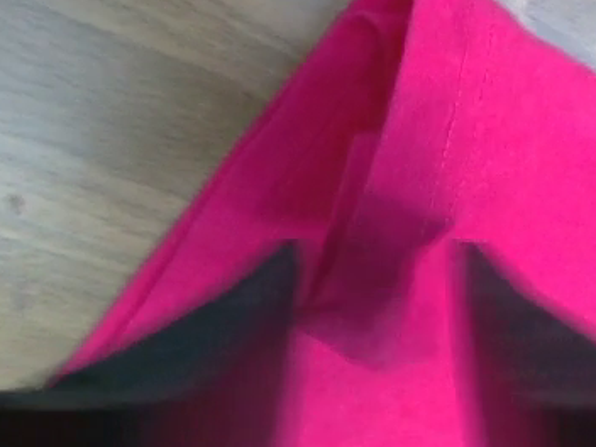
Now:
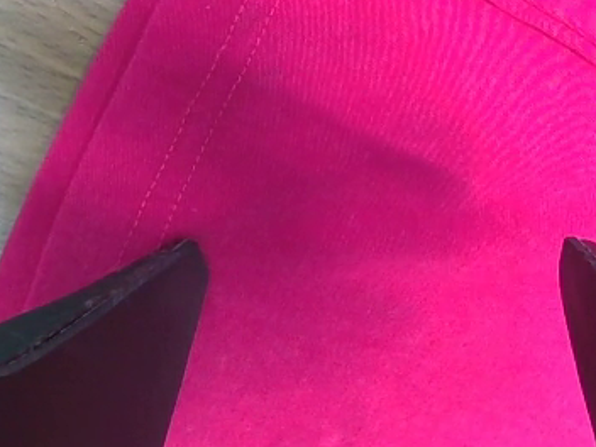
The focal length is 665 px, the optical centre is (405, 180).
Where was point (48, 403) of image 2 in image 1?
on the gripper
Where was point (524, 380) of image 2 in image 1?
[402, 434]
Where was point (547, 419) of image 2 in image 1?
out of view
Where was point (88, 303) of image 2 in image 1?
on the gripper
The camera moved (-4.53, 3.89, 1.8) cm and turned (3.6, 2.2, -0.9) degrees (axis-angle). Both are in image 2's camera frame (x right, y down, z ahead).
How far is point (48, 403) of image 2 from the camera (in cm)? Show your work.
Match in image 1: it moves with the camera, so can't triangulate
Depth by eye: about 8.6 cm
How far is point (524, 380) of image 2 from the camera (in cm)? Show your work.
Match in image 1: (402, 434)
Lens distortion: small
With the camera's turn undone = (402, 434) rotated by (-3.6, -2.2, 0.9) degrees = (372, 483)
Parallax in x = 372 - 524 = -152 px
Pixels from centre = 372 - 405 = -33 px
Depth = (focal length * move right - pixels from centre * move ahead) / parallax = (665 * (-4.53) - (-33) * 1.8) / (-152) = (-3012.45 - (-59.4)) / (-152) = -2953.05 / (-152) = 19.4 cm
